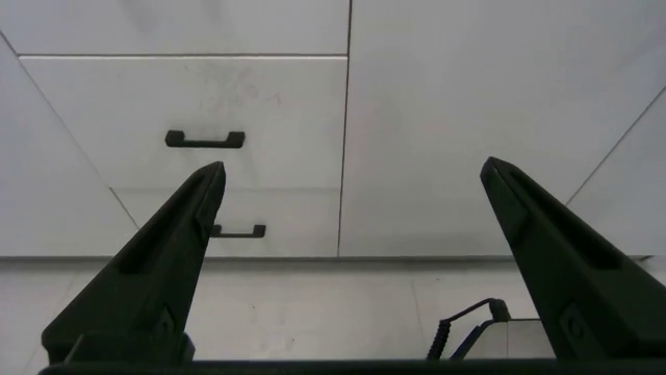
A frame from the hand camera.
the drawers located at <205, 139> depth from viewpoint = 469mm.
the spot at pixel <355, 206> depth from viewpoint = 577mm.
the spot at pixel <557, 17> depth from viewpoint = 351mm.
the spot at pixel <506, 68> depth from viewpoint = 393mm.
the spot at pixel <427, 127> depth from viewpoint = 454mm.
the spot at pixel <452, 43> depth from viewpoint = 369mm.
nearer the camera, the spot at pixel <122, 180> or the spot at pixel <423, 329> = The spot at pixel <122, 180>.
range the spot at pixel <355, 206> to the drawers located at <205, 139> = 260mm.
